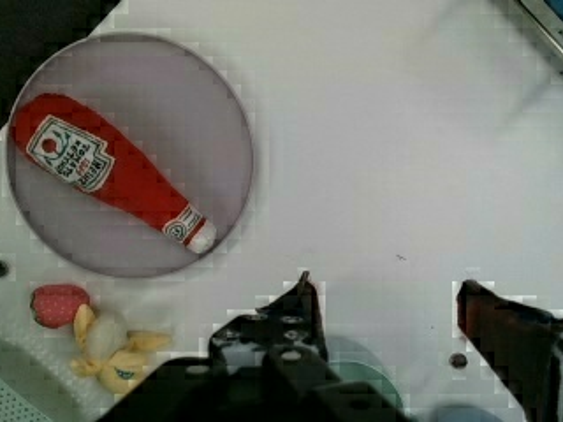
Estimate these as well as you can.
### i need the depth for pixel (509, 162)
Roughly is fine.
596 mm.

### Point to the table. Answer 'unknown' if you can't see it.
(394, 159)

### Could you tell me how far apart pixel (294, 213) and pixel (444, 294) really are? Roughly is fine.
186 mm.

